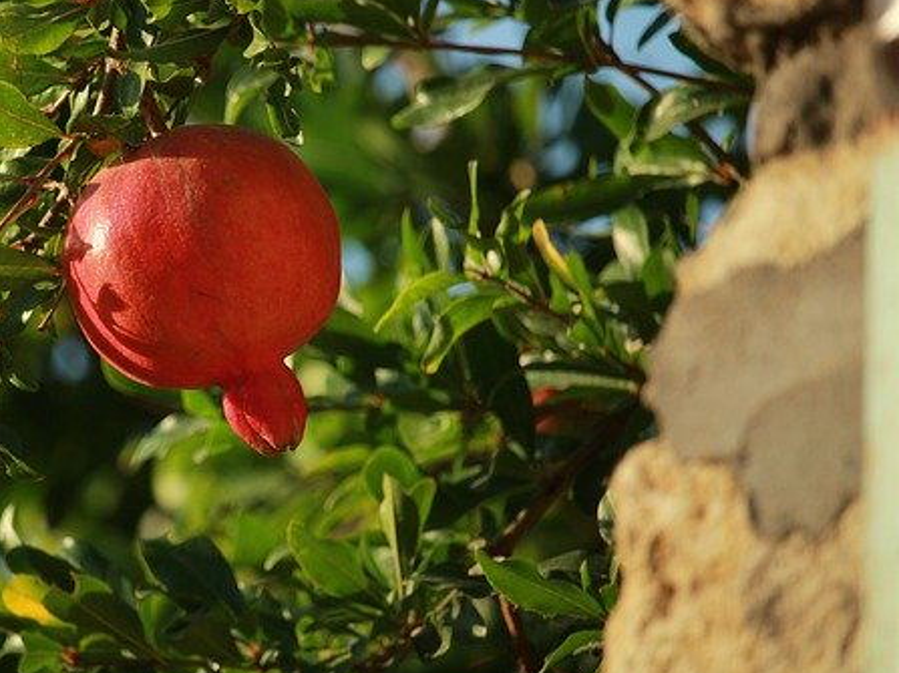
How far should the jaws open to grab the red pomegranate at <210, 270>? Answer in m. 0.083
